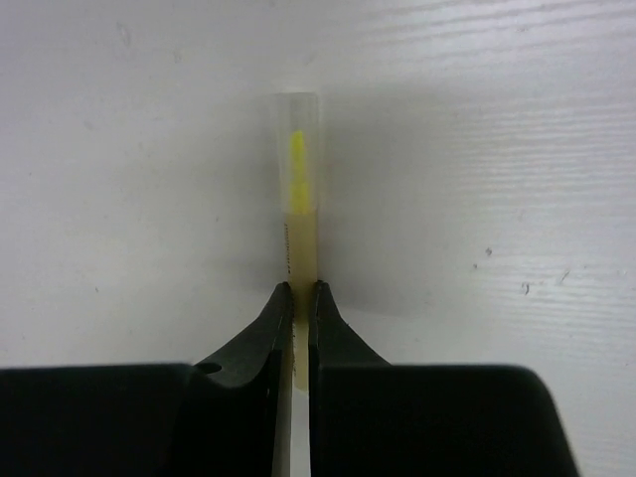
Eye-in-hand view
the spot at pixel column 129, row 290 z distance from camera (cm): 18
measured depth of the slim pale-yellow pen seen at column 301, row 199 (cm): 14
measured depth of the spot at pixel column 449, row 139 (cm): 12
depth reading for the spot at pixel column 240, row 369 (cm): 7
